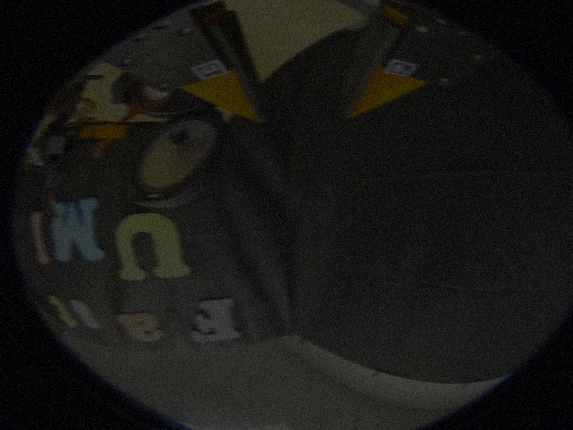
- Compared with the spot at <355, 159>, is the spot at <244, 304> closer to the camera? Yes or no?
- no
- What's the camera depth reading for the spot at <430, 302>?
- 48.7 centimeters
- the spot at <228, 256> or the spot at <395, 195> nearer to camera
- the spot at <395, 195>
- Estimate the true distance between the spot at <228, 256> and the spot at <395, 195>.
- 84.5 centimeters
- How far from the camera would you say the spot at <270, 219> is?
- 104.3 centimeters
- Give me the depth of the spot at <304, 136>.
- 93.4 centimeters
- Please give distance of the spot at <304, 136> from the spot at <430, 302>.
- 103.0 centimeters
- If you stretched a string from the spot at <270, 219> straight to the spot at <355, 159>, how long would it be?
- 55.7 centimeters
